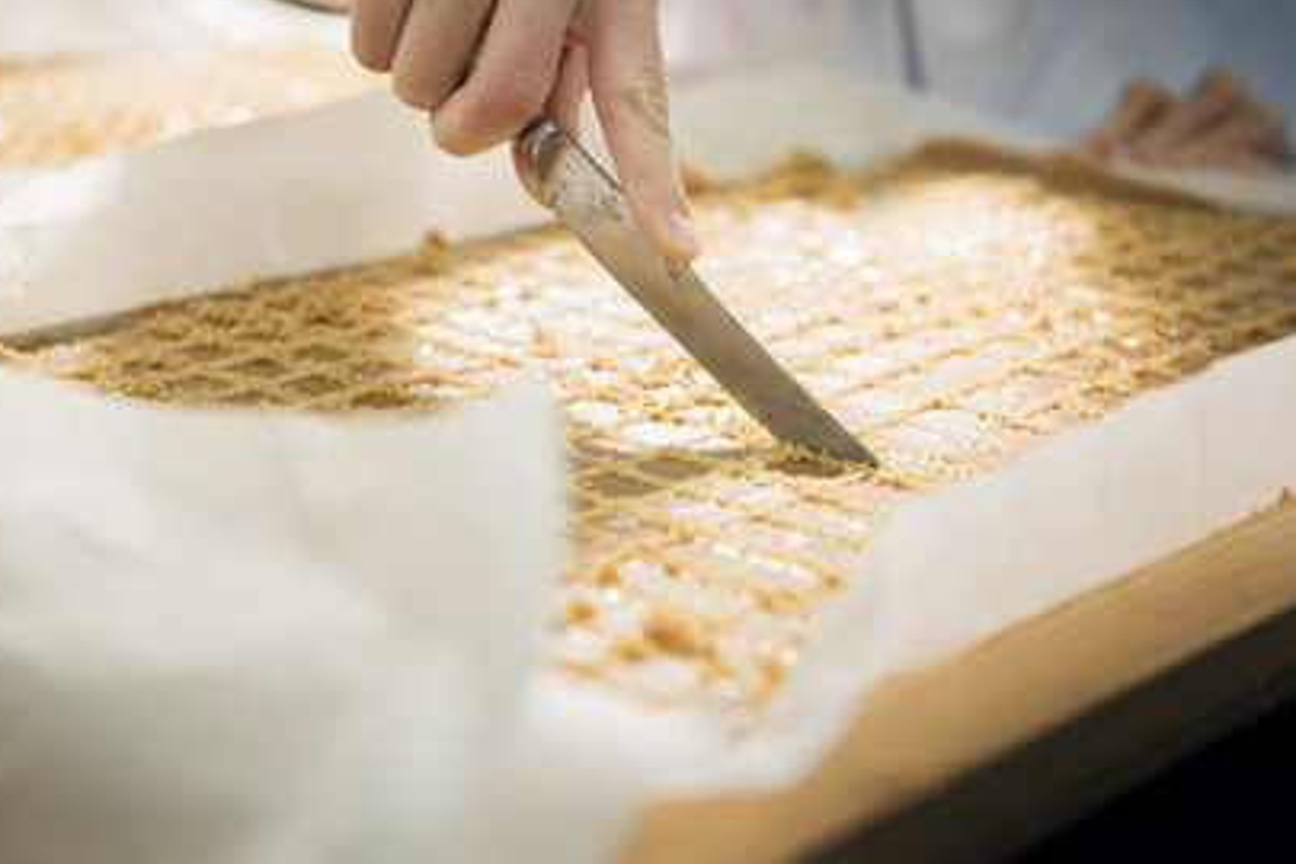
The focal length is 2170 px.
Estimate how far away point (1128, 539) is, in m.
0.472
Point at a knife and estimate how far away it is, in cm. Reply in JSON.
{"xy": [680, 296], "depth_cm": 53.9}
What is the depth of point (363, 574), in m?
0.401
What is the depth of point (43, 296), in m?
0.613
